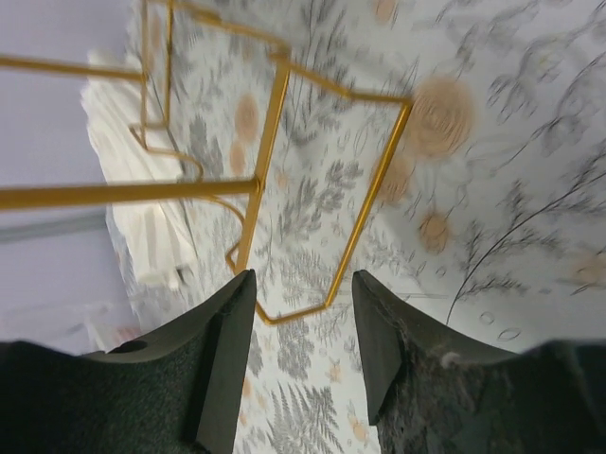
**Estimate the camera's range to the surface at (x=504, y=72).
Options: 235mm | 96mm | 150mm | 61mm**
150mm

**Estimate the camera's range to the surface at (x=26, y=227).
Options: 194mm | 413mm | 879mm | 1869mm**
879mm

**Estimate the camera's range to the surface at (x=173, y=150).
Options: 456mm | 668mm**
456mm

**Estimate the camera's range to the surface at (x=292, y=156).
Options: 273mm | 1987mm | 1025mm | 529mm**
273mm

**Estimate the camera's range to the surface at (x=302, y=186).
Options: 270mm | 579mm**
270mm

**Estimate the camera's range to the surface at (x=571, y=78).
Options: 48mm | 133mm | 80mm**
133mm

